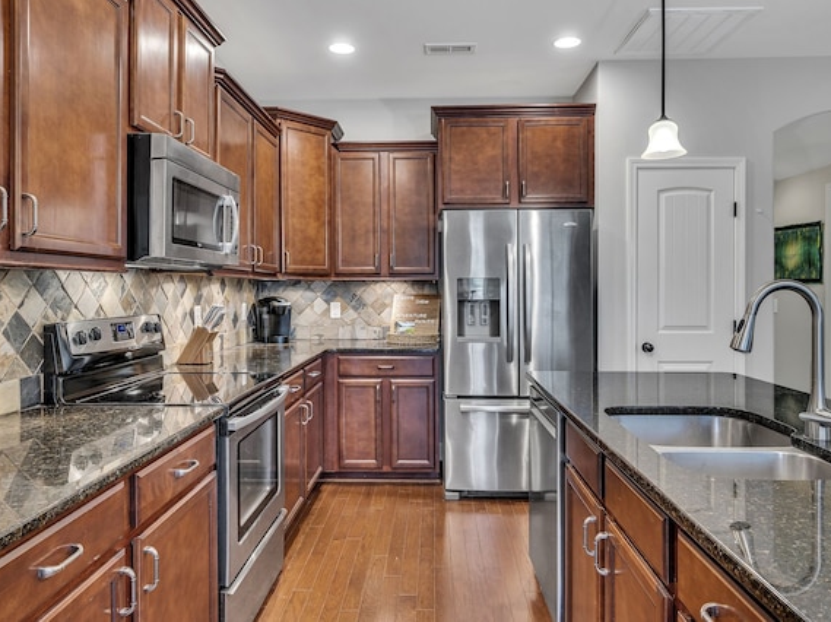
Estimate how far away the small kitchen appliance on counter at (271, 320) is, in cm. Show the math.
Edge pixels: (271, 296), (271, 343)
Physical size ≈ 32.7 cm
Size in the image = 343 − 296 = 47 px
Focal length ≈ 580 px
Distance = focal length × physical size / size in the image = 580 × 32.7 / 47 = 403.5 cm
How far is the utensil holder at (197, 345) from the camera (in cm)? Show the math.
Edge pixels: (176, 359), (213, 359)
Physical size ≈ 18.1 cm
Size in the image = 213 − 176 = 37 px
Distance = focal length × physical size / size in the image = 580 × 18.1 / 37 = 283.7 cm
